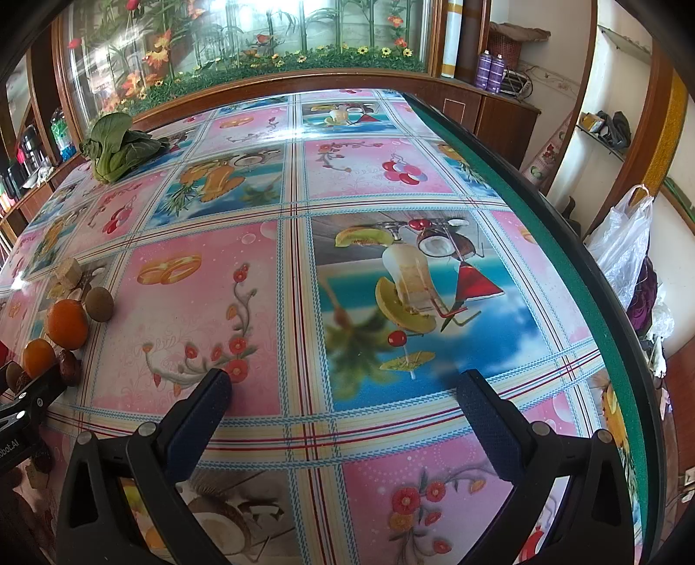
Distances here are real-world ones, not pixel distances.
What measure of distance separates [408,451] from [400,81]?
1273mm

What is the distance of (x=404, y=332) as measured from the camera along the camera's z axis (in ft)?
0.410

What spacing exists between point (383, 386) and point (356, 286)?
0.055 meters

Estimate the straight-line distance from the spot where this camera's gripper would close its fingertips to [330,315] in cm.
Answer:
2.7

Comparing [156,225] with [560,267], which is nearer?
[560,267]

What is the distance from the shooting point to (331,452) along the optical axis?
0.093m

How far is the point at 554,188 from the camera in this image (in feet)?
2.667

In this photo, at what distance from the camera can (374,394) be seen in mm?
107

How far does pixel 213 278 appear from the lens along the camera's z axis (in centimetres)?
14.4

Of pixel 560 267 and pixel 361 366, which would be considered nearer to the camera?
pixel 361 366

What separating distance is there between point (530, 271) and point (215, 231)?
0.219m

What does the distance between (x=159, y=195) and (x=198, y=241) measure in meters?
0.111

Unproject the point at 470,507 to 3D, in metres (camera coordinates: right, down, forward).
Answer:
(0.052, 0.087, 0.074)

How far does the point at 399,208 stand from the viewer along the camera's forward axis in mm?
182

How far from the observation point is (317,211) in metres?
0.178

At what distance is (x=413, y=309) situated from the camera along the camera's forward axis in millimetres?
133

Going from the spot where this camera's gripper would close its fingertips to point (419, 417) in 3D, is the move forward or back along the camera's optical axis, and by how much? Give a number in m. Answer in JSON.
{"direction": "back", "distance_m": 0.029}

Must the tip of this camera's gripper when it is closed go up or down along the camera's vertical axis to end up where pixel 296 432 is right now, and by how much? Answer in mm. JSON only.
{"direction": "down", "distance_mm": 20}

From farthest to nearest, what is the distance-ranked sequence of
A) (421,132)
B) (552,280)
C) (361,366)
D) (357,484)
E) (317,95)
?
(317,95), (421,132), (552,280), (361,366), (357,484)

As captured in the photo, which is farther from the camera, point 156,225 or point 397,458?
point 156,225

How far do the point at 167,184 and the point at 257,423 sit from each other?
0.255m

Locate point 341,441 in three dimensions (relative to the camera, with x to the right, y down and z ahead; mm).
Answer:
(-1, 59, 95)

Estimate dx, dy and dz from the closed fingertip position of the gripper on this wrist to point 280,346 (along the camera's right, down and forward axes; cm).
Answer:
(-3.1, -1.2, -0.9)

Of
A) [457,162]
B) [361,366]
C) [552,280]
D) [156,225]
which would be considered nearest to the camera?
[361,366]

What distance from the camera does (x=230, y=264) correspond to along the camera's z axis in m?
0.150

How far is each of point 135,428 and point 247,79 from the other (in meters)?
1.215

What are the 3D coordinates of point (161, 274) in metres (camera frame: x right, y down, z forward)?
(-0.120, -0.013, 0.146)
